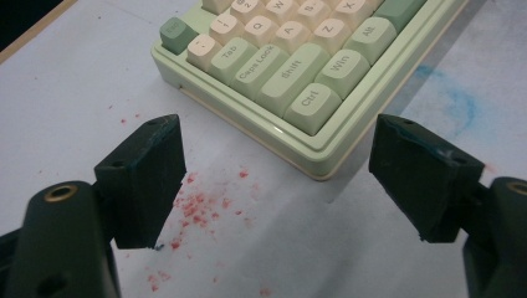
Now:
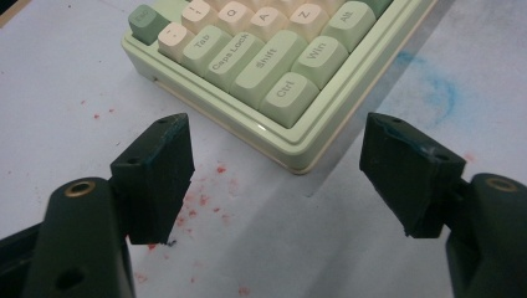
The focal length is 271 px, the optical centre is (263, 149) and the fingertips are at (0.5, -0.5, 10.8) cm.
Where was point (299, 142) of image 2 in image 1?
[322, 150]
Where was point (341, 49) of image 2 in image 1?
[363, 61]
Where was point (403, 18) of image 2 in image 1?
[423, 33]
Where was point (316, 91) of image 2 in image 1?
[339, 101]
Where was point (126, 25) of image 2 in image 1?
[156, 36]
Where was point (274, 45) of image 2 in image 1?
[298, 57]
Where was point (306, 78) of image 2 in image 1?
[329, 89]
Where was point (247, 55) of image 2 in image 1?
[273, 66]
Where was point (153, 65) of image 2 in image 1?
[181, 73]
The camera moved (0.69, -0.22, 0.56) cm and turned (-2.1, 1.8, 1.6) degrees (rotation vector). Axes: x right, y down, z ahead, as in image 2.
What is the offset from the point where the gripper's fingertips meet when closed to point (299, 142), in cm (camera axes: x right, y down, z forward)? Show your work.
Same point in image 1: (322, 150)
Lens distortion: small
Without the rotation = (322, 150) rotated by (2.1, -1.8, -1.6) degrees = (313, 139)
Disparity in x = 313 - 299 = 14 px
Pixels from centre = 313 - 263 = 50 px
Depth = (focal length × move right - pixels from centre × move ahead) / disparity = (271 × 0.69 - 50 × 0.56) / 14 = (186.99 - 28) / 14 = 158.99 / 14 = 11.4 cm
Right of the camera = (x - centre x) × depth / focal length = (299 - 263) × 11.4 / 271 = 1.5 cm
Down from the camera = (y - centre y) × depth / focal length = (142 - 149) × 11.4 / 271 = -0.3 cm
From the fingertips = (right, down, depth) - fingertips = (1.5, -0.3, 11.4) - (0.5, -0.5, 10.8) = (1.0, 0.2, 0.6) cm
Between the fingers? maybe
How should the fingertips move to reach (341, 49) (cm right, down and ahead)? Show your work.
Same point in image 1: (363, 61)
Lens distortion: small
Without the rotation = (363, 61) rotated by (2.1, -1.8, -1.6) degrees = (352, 48)
Disparity in x = 352 - 341 = 11 px
Pixels from centre = 352 - 263 = 89 px
Depth = (focal length × move right - pixels from centre × move ahead) / disparity = (271 × 0.69 - 89 × 0.56) / 11 = (186.99 - 49.84) / 11 = 137.15 / 11 = 12.5 cm
Right of the camera = (x - centre x) × depth / focal length = (341 - 263) × 12.5 / 271 = 3.6 cm
Down from the camera = (y - centre y) × depth / focal length = (49 - 149) × 12.5 / 271 = -4.6 cm
From the fingertips = (right, down, depth) - fingertips = (3.6, -4.6, 12.5) - (0.5, -0.5, 10.8) = (3.1, -4.1, 1.7) cm
Between the fingers? no
